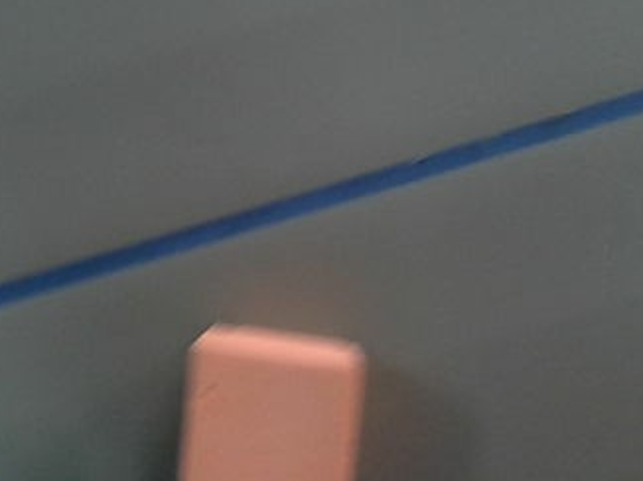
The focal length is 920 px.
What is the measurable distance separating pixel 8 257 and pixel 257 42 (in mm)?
143

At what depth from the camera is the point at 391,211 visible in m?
0.399

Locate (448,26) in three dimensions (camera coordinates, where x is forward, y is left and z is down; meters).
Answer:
(0.397, -0.054, -0.091)

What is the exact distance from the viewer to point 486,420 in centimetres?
40.4

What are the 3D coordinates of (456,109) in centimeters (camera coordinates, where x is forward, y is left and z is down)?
(39.8, -5.7, -5.6)

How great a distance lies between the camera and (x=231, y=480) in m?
0.345

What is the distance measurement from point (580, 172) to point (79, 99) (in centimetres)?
21.7

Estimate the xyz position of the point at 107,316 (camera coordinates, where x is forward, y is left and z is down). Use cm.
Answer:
(39.6, 9.4, 3.3)

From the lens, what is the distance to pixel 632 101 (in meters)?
0.401

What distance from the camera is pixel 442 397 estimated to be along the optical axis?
1.323 feet

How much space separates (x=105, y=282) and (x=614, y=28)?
0.243 m

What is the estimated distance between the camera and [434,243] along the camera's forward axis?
0.400 m

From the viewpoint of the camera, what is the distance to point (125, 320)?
15.61 inches

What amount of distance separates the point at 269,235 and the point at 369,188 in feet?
0.157

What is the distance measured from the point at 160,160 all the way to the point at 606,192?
19.1 cm

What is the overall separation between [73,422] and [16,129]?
0.132m

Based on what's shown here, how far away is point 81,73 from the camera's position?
1.281ft

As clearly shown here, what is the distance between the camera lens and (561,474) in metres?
0.407
